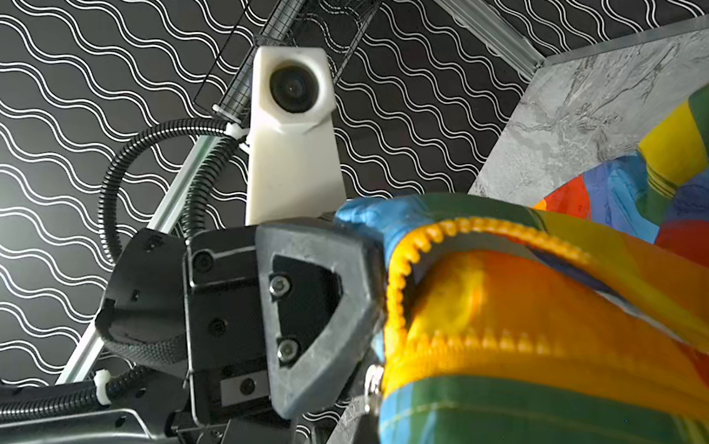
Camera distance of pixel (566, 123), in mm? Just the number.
535
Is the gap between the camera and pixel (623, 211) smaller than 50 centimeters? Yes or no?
Yes.
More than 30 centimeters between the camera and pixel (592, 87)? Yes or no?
Yes.
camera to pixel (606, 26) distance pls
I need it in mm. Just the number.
546
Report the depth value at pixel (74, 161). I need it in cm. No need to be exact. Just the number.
62
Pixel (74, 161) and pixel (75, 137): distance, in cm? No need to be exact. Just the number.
3
